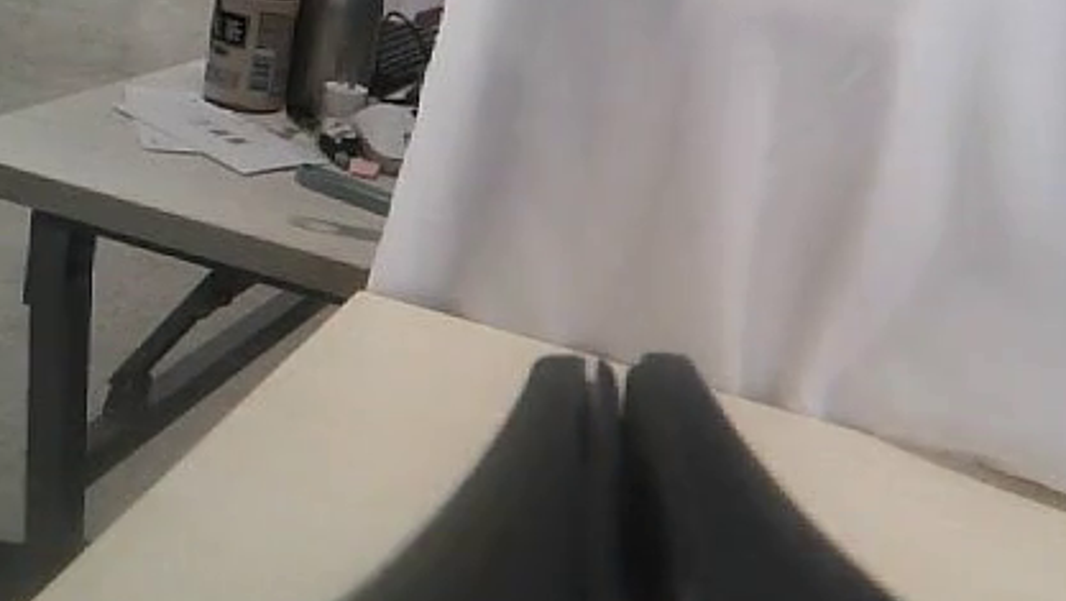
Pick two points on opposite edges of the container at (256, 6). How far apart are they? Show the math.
True span ≈ 6.2 cm
Opposite edges: (216, 9), (294, 21)
Span in the image = √((294 − 216)² + (21 − 9)²) = 79 px
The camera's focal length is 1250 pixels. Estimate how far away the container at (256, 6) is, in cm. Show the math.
Depth = focal length × true span ÷ span in the image = 1250 × 6.2 ÷ 79 = 98.1 cm
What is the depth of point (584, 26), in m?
0.678
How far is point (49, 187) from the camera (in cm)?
83.0
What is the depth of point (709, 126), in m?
0.677
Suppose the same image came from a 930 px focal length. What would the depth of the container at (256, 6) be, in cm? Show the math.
Depth = focal length × true span ÷ span in the image = 930 × 6.2 ÷ 79 = 73.0 cm
